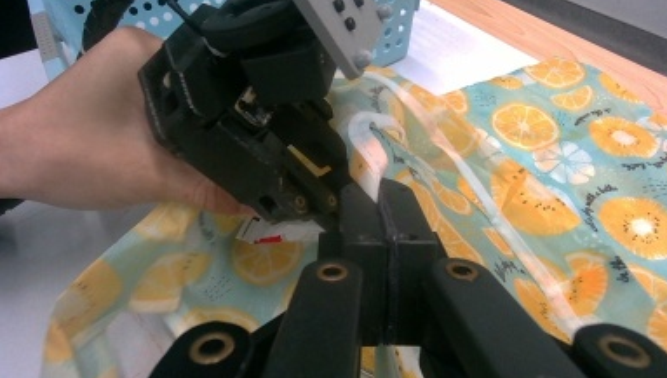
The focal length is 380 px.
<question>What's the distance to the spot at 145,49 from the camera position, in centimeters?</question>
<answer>15.9 cm</answer>
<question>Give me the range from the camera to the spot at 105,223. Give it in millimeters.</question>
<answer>273 mm</answer>
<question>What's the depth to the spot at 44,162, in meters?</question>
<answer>0.167 m</answer>
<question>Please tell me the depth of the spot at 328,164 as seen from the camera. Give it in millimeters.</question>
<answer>205 mm</answer>
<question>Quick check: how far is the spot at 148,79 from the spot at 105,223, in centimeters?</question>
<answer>17.5 cm</answer>
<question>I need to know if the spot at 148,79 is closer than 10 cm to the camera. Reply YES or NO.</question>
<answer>NO</answer>
